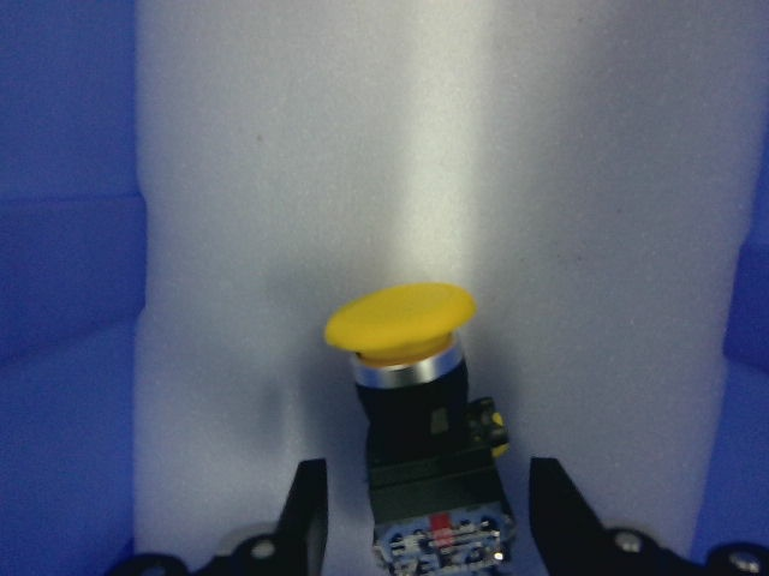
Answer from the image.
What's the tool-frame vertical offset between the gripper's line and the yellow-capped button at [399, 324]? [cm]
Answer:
up by 5.1
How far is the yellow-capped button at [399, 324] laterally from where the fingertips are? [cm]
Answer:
left by 0.9
